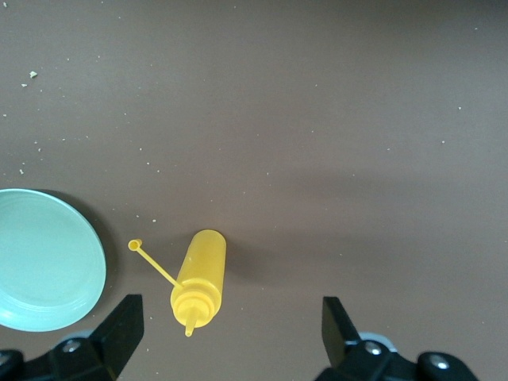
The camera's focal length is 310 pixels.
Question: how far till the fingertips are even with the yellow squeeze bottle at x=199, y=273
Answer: 5.2 inches

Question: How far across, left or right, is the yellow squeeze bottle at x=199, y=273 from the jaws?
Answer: left: 1.7 inches

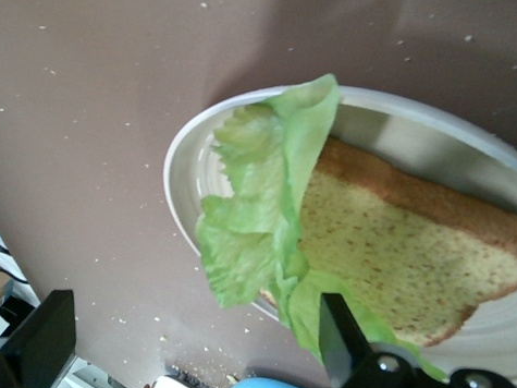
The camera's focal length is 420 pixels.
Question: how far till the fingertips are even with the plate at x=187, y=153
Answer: 1.9 inches

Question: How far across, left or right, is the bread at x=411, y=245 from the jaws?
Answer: right: 3.4 inches

